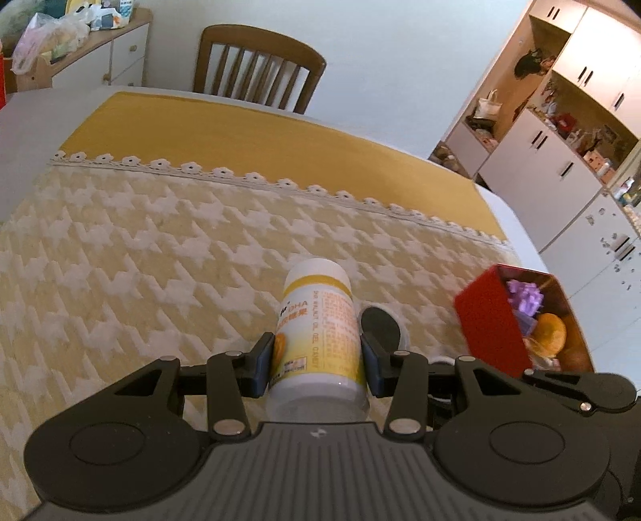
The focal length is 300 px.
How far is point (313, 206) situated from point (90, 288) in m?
0.223

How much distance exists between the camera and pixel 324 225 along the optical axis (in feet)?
0.968

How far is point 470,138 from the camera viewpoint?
2.408 metres

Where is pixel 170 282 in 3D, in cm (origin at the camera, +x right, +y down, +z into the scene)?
(-10.8, 1.1, 20.2)

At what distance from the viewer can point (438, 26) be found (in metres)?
0.769

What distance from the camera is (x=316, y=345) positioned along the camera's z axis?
115 mm

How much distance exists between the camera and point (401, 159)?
0.455 m

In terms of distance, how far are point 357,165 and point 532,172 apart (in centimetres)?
216.9

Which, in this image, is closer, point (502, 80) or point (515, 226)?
point (515, 226)

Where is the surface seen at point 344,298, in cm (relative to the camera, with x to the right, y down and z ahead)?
(1.4, 1.6, 15.0)

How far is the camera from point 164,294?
19.5 cm

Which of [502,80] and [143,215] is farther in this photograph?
[502,80]

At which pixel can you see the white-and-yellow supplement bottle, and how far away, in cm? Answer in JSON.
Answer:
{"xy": [319, 333], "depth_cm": 12.1}

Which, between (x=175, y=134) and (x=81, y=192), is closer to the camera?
(x=81, y=192)

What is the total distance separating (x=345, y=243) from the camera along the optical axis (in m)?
0.291

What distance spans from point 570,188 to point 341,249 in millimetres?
2132

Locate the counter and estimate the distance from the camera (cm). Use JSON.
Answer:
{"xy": [160, 261], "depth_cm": 20.9}

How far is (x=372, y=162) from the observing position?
0.411 m

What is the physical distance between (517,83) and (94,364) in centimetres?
339.5
